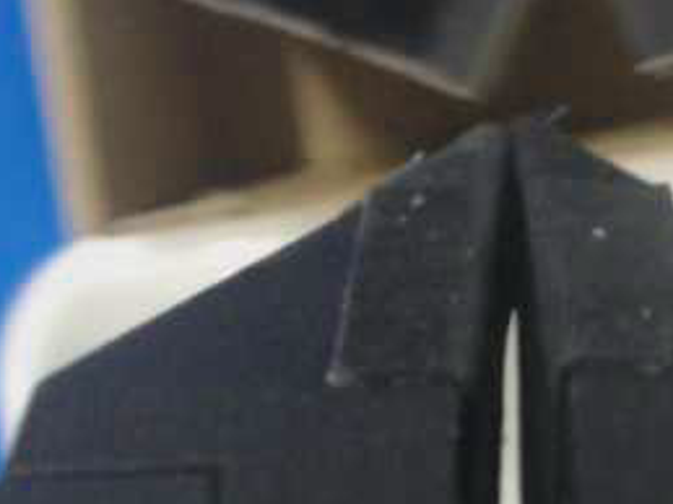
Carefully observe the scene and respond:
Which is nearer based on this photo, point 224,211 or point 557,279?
point 557,279

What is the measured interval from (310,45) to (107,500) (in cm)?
29.2

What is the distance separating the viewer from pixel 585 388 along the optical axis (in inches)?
3.81

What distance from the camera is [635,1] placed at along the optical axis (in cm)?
30.3

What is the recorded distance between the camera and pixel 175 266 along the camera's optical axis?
0.307m

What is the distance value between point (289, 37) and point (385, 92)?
0.080 ft

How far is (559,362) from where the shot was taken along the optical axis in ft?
0.344

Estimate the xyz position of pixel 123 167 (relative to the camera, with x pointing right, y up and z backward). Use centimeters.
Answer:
(-4.0, 1.6, -32.2)

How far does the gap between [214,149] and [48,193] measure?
0.136 feet

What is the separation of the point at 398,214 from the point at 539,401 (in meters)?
0.017

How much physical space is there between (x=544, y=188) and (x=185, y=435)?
0.052 meters

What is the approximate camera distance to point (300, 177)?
360mm

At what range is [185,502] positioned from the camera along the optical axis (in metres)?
0.081

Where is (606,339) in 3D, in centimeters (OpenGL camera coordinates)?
(1.6, -0.5, -9.9)

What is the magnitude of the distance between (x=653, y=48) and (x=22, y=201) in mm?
155

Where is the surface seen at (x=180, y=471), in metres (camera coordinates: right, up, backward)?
(-0.007, -0.010, -0.082)

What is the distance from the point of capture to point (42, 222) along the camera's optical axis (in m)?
0.385

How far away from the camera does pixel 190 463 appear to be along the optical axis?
0.083 metres

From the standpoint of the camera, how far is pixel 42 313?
0.315m
